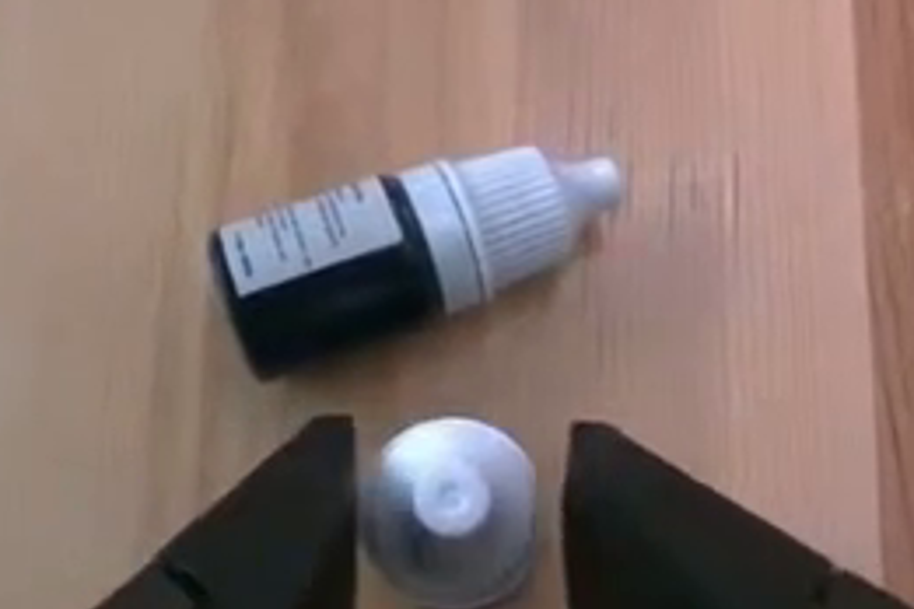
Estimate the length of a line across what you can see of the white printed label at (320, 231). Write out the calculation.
Physical span: about 1.9 cm
Edges: (225, 263), (391, 208)
Span in the image = sqrt((391 - 225)^2 + (263 - 208)^2) = 175 px
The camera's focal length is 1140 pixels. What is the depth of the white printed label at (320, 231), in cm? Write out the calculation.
Depth = focal length * physical span / span in the image = 1140 * 1.9 / 175 = 12.4 cm
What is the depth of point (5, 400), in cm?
14.1
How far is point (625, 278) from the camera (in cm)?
14.1
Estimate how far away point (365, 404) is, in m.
0.138
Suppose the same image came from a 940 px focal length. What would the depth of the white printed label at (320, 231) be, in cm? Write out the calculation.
Depth = focal length * physical span / span in the image = 940 * 1.9 / 175 = 10.2 cm
